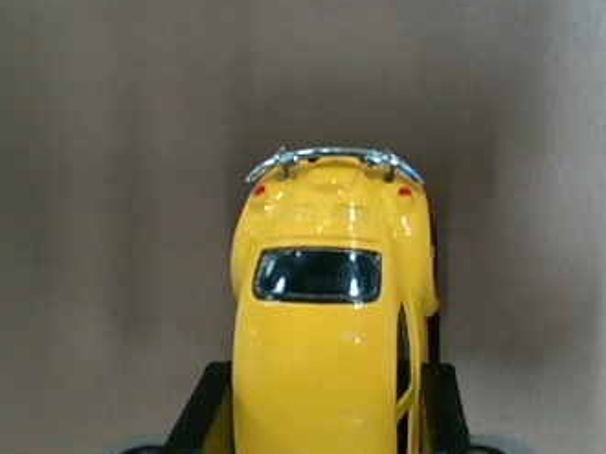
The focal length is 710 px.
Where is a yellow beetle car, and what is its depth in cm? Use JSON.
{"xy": [333, 243], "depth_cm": 14.3}
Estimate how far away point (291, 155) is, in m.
0.17
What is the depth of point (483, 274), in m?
0.17
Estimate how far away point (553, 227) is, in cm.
16.7
